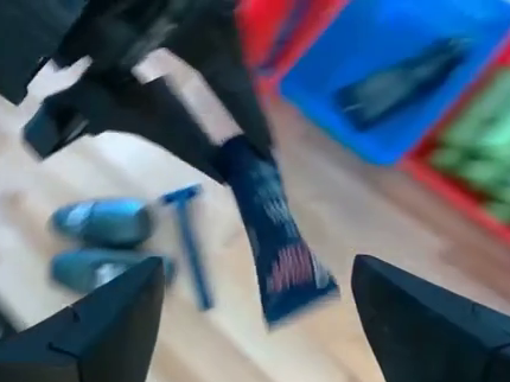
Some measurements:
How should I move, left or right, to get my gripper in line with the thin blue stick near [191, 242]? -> left
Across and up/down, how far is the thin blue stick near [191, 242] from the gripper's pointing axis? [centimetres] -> left: 5 and down: 10
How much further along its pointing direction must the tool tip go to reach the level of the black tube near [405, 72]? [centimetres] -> 25
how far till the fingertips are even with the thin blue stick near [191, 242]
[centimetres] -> 23
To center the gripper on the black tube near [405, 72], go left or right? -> right
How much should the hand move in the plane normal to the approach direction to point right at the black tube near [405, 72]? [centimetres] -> right: 13 and up: 5
